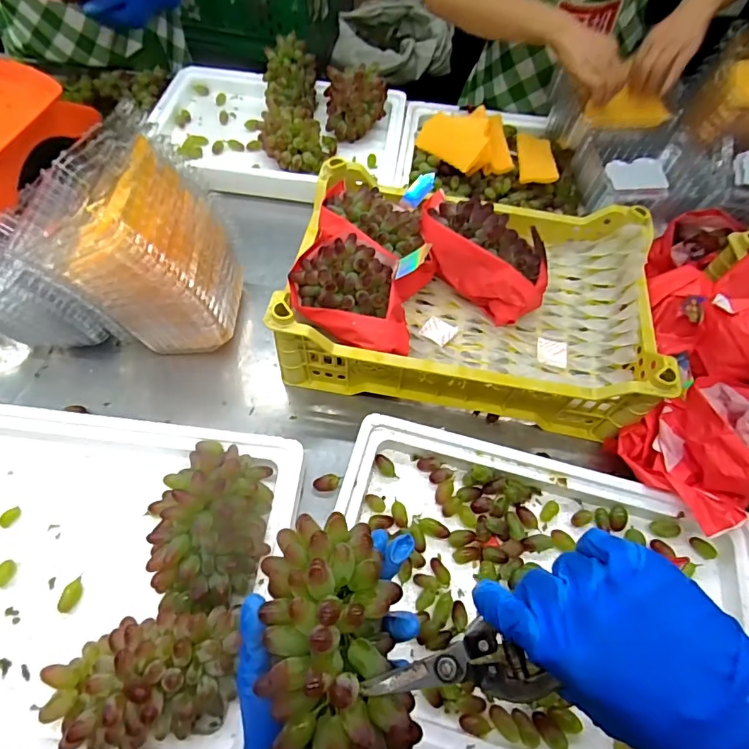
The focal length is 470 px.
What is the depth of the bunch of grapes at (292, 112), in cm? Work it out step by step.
Endpoints: (279, 35), (314, 174)
True size: about 25.6 cm
Apparent size = sqrt((314 - 279)^2 + (174 - 35)^2) = 143 px
Distance from the camera = focal length * true size / apparent size = 470 * 25.6 / 143 = 84.1 cm
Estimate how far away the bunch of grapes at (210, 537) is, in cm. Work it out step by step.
Endpoints: (208, 440), (208, 612)
True size: about 17.4 cm
Apparent size = 612 - 440 = 172 px
Distance from the camera = focal length * true size / apparent size = 470 * 17.4 / 172 = 47.5 cm
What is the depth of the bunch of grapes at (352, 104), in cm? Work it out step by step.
Endpoints: (352, 69), (352, 142)
True size: about 13.6 cm
Apparent size = 142 - 69 = 73 px
Distance from the camera = focal length * true size / apparent size = 470 * 13.6 / 73 = 87.6 cm
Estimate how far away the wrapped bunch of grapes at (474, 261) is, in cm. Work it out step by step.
Endpoints: (421, 232), (548, 282)
True size: about 18.6 cm
Apparent size = sqrt((548 - 421)^2 + (282 - 232)^2) = 136 px
Distance from the camera = focal length * true size / apparent size = 470 * 18.6 / 136 = 64.3 cm
